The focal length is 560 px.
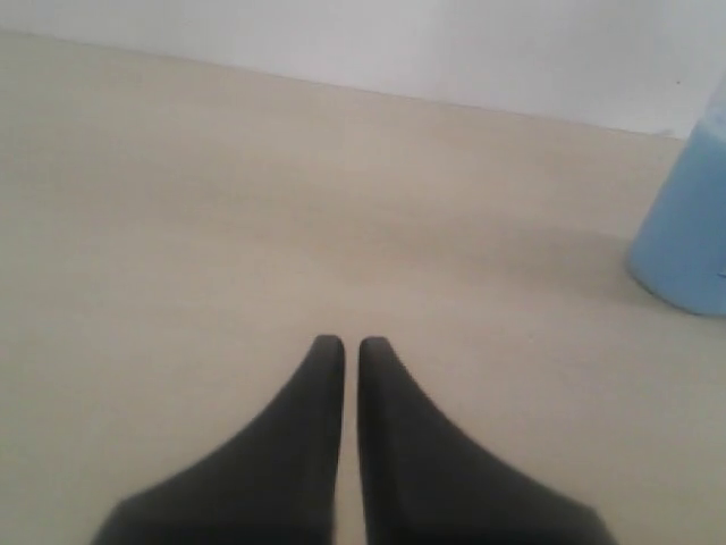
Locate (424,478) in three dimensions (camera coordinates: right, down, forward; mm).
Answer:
(7, 26, 64)

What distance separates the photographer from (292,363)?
269 millimetres

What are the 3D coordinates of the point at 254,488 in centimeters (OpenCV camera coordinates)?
(-1.1, 2.6, 6.0)

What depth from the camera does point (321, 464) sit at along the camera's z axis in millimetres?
67

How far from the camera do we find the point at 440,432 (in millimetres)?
79

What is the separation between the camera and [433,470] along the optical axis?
67 millimetres

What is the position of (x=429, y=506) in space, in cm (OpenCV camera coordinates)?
(0.7, 2.6, 5.6)

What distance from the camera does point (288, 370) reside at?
26.6 cm

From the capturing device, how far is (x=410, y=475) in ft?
0.214

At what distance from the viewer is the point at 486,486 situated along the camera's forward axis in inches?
2.46

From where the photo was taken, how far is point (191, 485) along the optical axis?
0.061 meters

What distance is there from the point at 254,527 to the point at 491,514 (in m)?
0.023

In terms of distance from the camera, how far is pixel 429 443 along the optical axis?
75 millimetres
